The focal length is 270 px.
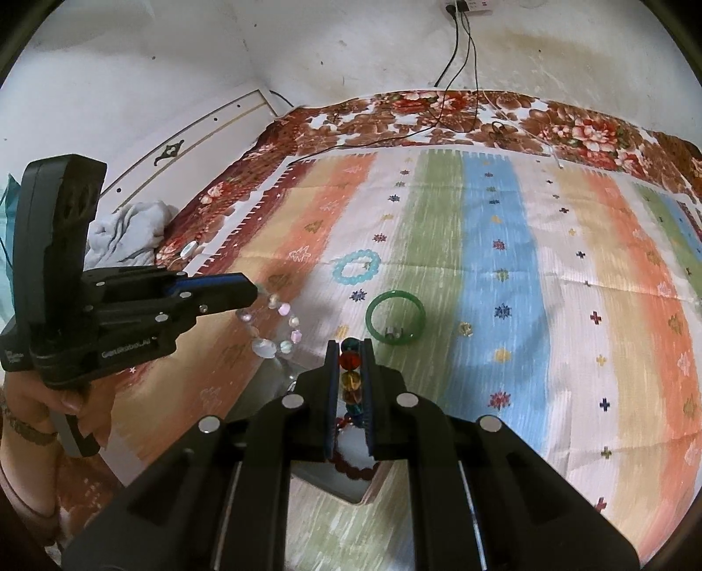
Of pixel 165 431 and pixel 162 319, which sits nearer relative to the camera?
pixel 162 319

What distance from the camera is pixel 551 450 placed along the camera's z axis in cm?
16.6

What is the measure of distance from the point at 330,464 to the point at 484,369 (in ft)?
0.617

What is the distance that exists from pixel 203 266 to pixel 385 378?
523 mm

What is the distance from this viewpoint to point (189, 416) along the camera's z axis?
28.0 centimetres

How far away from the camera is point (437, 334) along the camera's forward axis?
0.300 metres

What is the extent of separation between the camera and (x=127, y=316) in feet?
0.320

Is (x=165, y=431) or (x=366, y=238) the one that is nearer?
(x=165, y=431)

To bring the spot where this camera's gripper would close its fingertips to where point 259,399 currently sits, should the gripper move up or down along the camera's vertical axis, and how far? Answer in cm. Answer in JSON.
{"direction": "down", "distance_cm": 7.9}

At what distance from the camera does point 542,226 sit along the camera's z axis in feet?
1.184

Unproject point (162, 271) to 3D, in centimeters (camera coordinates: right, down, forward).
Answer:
(-13.7, -1.0, 16.2)

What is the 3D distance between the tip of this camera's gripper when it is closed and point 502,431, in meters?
0.081

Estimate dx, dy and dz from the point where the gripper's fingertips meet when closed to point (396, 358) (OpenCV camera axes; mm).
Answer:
(50, 47, 165)

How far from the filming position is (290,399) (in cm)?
8.0

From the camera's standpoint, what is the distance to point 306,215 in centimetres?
53.4

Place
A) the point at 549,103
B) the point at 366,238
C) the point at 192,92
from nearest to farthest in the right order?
the point at 366,238 < the point at 549,103 < the point at 192,92

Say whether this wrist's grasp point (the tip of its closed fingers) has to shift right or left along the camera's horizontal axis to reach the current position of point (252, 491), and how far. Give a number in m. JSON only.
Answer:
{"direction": "left", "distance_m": 0.023}

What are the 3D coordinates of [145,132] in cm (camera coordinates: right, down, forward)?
(-73.5, -54.3, 63.4)

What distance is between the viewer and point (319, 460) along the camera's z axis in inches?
2.63

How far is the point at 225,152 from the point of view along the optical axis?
904mm

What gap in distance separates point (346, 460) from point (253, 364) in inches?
6.58

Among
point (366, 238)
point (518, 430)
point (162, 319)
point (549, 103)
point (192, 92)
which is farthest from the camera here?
point (192, 92)

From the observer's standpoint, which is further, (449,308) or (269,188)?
(269,188)

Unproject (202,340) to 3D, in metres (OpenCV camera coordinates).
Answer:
(-0.229, 0.086, 0.364)

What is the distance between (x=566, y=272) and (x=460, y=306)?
0.179m

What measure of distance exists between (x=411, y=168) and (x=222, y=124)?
0.840 meters

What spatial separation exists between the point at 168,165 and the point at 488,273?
101.1 cm
